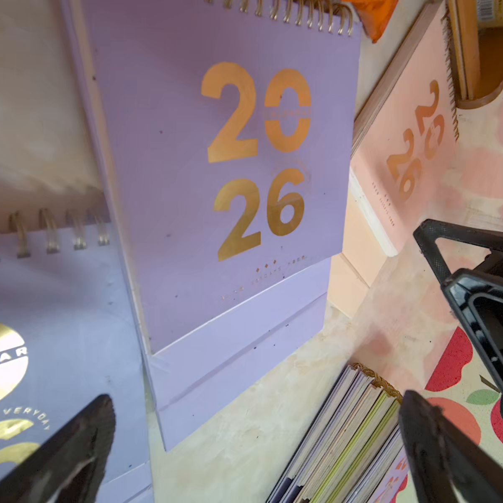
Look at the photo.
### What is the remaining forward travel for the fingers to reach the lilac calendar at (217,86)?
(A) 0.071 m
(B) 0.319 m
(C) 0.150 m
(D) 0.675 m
(A) 0.071 m

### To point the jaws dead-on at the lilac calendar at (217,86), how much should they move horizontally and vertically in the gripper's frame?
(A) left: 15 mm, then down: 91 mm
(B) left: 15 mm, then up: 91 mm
(B) left: 15 mm, then up: 91 mm

